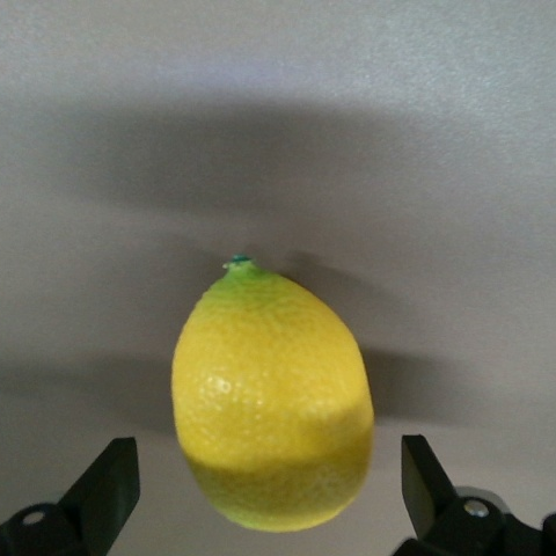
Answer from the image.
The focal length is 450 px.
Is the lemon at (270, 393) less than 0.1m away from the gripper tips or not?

Yep.

